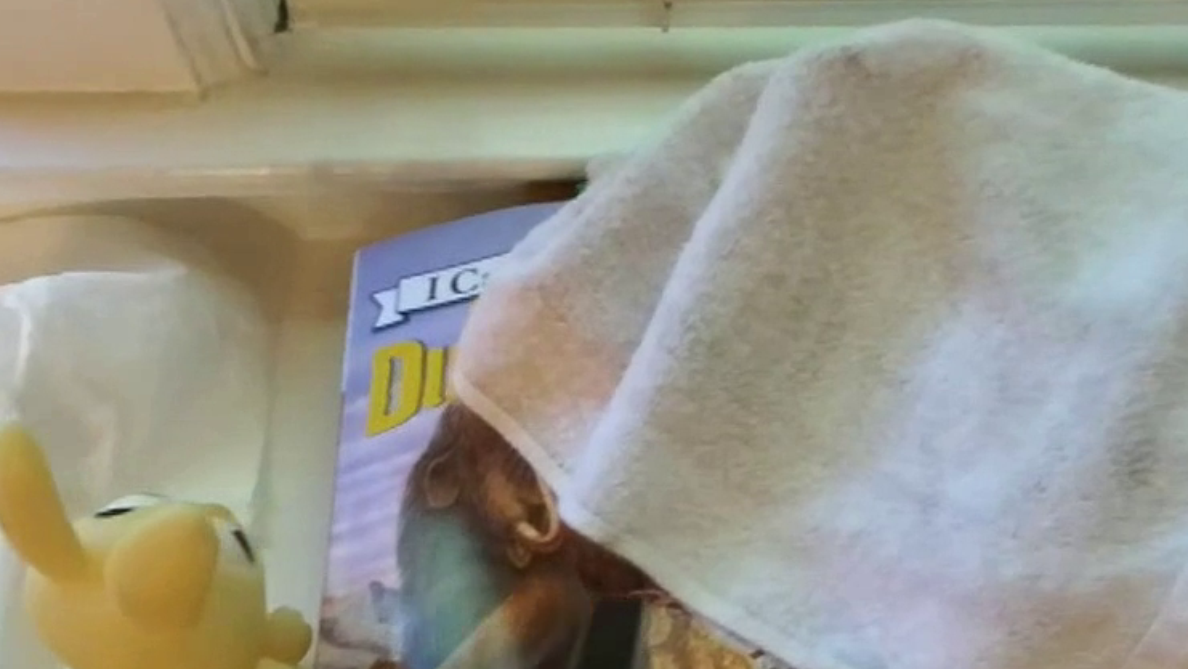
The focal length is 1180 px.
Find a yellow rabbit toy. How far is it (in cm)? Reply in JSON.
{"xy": [156, 621], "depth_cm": 26.3}
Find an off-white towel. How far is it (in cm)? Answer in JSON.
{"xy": [925, 356], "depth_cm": 32.2}
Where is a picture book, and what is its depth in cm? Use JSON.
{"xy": [462, 576], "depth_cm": 32.0}
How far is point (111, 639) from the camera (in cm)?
27.9
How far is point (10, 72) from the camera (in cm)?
37.6
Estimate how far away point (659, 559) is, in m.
0.306
